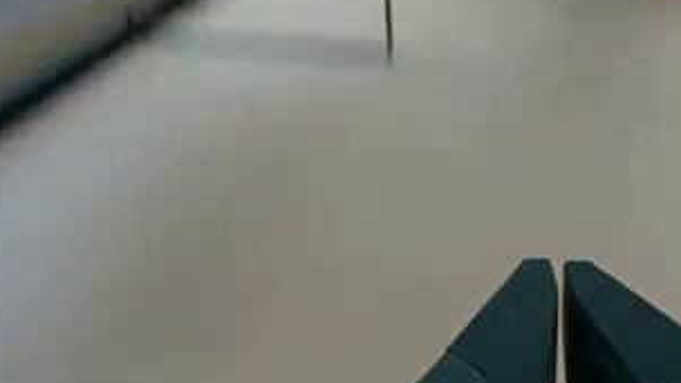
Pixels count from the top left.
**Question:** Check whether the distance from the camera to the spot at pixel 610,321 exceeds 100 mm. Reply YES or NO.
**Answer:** NO

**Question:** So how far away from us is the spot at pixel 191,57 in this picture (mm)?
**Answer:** From the viewpoint of this photo, the spot at pixel 191,57 is 512 mm away.

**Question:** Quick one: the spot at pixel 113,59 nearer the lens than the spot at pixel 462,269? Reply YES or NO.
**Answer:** NO

